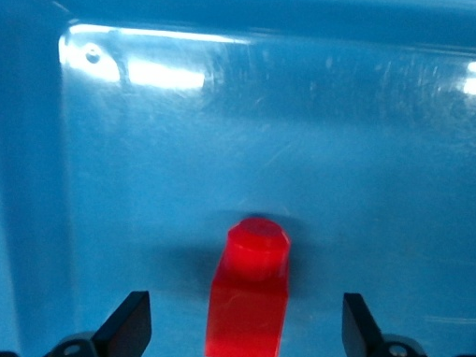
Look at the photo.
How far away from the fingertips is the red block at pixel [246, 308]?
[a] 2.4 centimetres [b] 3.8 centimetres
[a]
